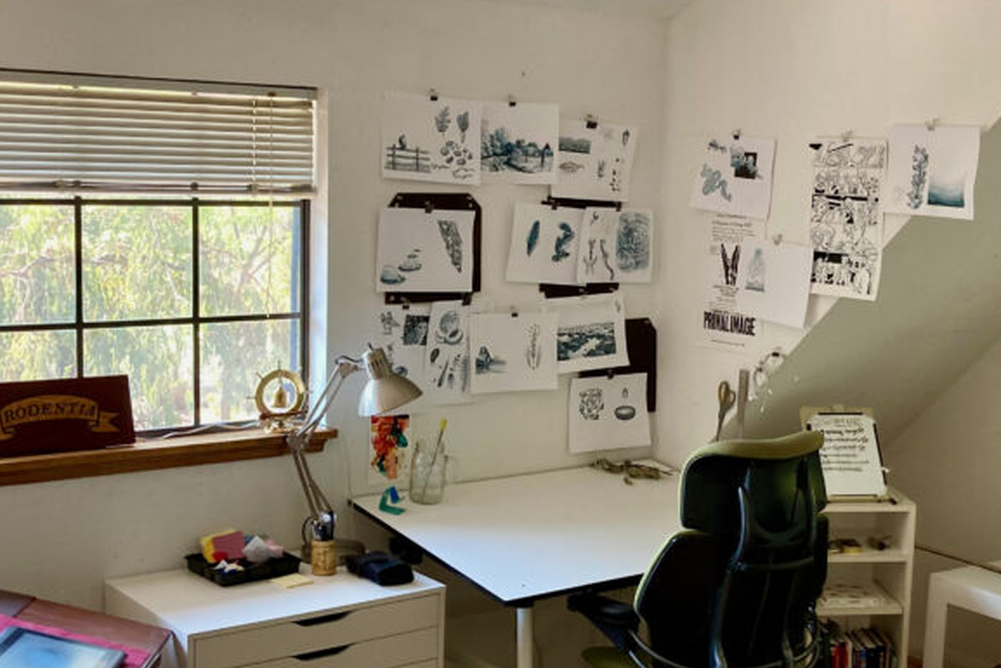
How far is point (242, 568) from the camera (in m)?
3.438
